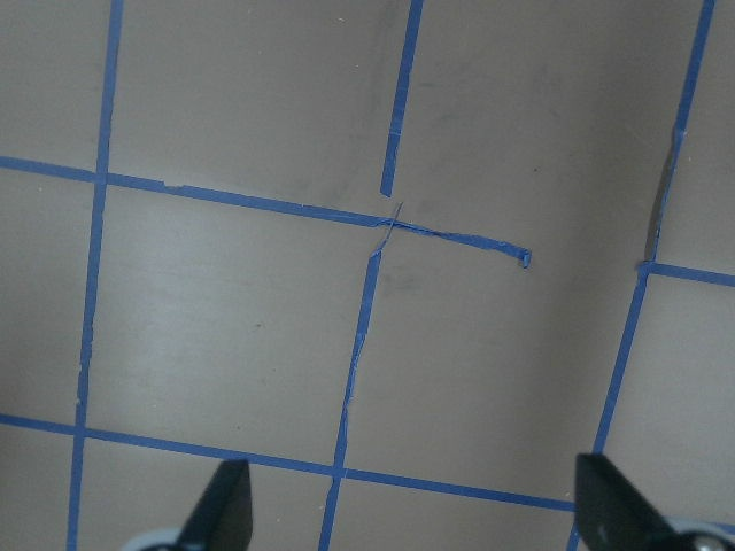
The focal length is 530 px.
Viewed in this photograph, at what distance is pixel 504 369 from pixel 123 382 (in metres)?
0.35

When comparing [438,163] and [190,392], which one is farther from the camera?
[190,392]

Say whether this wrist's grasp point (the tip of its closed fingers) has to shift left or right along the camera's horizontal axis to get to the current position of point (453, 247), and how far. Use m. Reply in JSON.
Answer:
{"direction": "right", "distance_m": 0.062}

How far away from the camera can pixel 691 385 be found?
0.49 m

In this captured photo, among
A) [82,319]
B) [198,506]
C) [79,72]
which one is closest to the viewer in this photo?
[198,506]

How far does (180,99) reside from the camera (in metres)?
0.45

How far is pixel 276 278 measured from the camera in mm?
473

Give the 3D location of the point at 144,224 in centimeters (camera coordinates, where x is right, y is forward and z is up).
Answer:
(-19.6, 46.5, 4.6)

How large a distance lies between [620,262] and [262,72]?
34.9cm

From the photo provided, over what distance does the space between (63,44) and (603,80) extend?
1.478ft

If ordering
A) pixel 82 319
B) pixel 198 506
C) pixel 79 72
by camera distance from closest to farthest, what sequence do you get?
pixel 198 506
pixel 79 72
pixel 82 319

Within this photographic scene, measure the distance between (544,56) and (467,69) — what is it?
6.4 centimetres

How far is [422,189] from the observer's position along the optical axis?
46.0cm

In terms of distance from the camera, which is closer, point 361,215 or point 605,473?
point 605,473

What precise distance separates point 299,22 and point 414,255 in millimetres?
216

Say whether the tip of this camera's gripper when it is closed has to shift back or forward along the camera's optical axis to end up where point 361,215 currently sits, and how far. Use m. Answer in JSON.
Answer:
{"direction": "forward", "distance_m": 0.303}

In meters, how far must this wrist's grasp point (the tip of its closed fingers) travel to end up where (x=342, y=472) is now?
0.37

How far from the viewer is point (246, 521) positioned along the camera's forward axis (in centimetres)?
14.1

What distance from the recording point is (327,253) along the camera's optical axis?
46.9 centimetres

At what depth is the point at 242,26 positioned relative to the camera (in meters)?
0.44

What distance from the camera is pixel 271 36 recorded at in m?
0.44

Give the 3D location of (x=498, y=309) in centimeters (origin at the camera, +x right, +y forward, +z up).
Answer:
(11.6, 47.7, -2.8)

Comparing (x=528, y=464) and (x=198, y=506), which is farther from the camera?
(x=528, y=464)

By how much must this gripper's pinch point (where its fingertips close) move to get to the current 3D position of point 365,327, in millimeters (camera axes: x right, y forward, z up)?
(-15, 320, 13)

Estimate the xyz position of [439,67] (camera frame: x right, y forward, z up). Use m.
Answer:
(0.058, 0.443, 0.175)

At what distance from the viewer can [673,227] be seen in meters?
0.46

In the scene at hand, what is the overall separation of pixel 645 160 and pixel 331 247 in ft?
0.92
